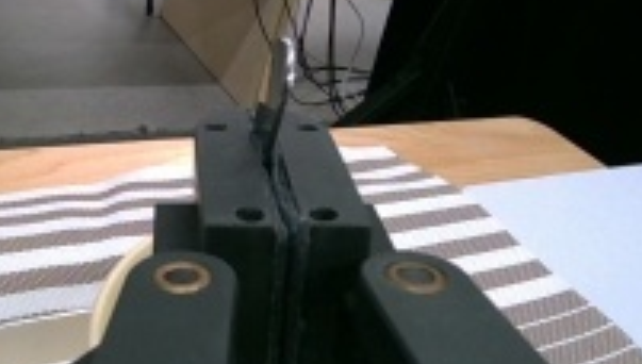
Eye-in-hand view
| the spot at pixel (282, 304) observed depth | 0.3 feet. |
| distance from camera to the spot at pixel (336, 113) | 5.9 feet. |
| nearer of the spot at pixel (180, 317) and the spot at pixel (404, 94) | The spot at pixel (180, 317). |
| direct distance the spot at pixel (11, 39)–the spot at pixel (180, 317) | 5.8 feet. |
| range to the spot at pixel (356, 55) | 6.1 feet. |
